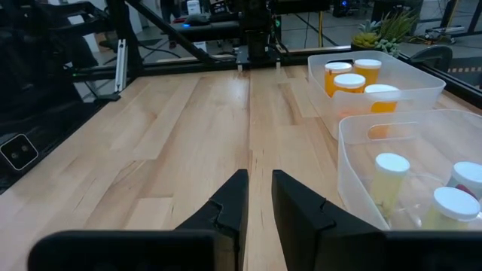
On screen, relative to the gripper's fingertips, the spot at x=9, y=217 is lower.
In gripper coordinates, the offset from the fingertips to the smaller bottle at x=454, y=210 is 0.138 metres to the right, 0.050 metres down and 0.043 metres forward.
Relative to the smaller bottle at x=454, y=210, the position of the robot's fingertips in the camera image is higher.
